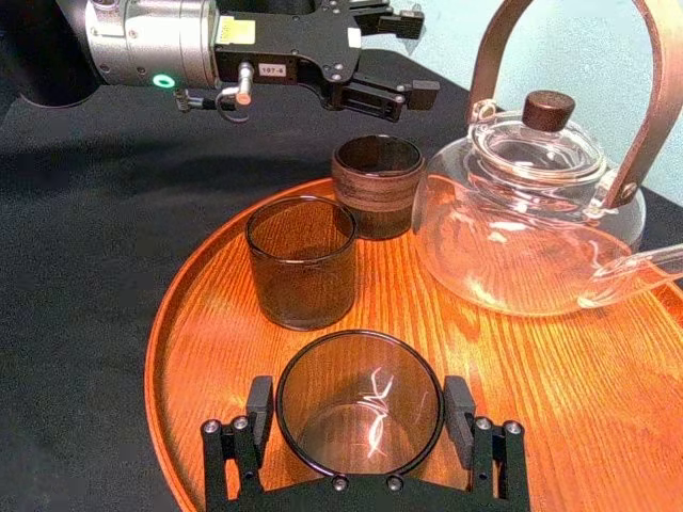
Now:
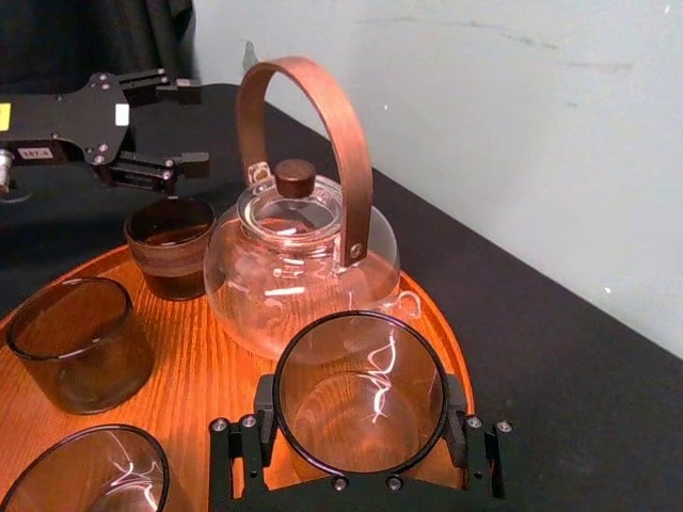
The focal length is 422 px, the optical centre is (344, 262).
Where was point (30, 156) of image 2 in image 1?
[267, 72]
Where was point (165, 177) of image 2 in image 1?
[398, 101]
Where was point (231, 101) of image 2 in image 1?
[391, 63]
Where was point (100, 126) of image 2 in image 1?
[336, 46]
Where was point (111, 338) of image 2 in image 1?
[342, 254]
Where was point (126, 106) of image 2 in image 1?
[357, 30]
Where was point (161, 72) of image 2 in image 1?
[385, 1]
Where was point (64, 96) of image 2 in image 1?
[300, 17]
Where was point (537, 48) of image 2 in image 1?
out of view
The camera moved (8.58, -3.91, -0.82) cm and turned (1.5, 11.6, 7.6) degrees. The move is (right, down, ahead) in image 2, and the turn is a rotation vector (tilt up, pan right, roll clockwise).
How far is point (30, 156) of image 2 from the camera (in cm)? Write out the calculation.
Same point in image 1: (267, 72)
Lens distortion: small
Without the rotation = (267, 72) rotated by (-1.5, -11.6, -7.6) degrees = (150, 91)
Parallax in x = 150 - 30 = 120 px
Pixels from centre = 150 - 344 = -194 px
Depth = (focal length * move right - pixels from centre * move ahead) / parallax = (422 * 8.58 - (-194) * (-0.82)) / 120 = (3620.76 - 159.08) / 120 = 3461.68 / 120 = 28.8 cm
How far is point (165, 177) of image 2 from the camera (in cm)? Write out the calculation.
Same point in image 1: (398, 101)
Lens distortion: small
Without the rotation = (398, 101) rotated by (-1.5, -11.6, -7.6) degrees = (292, 114)
Parallax in x = 292 - 165 = 127 px
Pixels from centre = 292 - 344 = -52 px
Depth = (focal length * move right - pixels from centre * move ahead) / parallax = (422 * 8.58 - (-52) * (-0.82)) / 127 = (3620.76 - 42.64) / 127 = 3578.12 / 127 = 28.2 cm
